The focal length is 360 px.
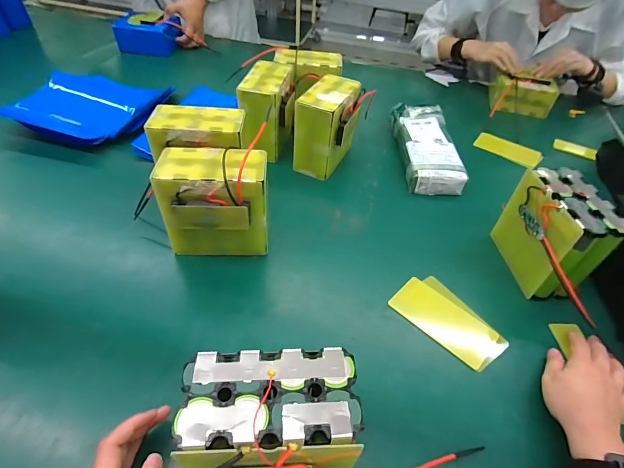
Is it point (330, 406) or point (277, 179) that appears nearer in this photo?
point (330, 406)

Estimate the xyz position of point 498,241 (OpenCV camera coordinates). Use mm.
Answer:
(302, 13, 580)

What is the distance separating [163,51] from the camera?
1.084 metres

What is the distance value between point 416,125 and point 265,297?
50.6 centimetres

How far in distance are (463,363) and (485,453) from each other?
9.9 centimetres

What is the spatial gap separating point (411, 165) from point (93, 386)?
0.600 meters

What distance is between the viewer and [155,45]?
41.95 inches

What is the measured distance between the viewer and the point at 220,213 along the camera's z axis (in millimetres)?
482

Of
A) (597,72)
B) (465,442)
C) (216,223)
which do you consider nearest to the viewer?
(465,442)

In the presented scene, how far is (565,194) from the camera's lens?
0.475 metres

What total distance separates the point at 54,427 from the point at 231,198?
31.1cm

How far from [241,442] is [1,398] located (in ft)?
1.072

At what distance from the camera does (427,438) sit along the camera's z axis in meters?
0.394

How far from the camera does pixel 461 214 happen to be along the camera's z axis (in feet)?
2.126

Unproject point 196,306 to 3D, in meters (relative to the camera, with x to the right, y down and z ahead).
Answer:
(-0.160, 0.100, 0.503)

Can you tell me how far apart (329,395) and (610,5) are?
3.840ft

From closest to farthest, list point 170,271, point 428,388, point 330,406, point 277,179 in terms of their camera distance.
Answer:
point 330,406 → point 428,388 → point 170,271 → point 277,179

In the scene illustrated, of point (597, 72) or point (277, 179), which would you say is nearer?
point (277, 179)

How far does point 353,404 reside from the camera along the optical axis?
27.6cm

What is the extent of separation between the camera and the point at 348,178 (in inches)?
27.77

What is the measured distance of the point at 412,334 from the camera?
474 millimetres

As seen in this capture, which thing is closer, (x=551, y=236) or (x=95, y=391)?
(x=95, y=391)

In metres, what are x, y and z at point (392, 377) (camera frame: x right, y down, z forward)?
(0.098, 0.174, 0.437)
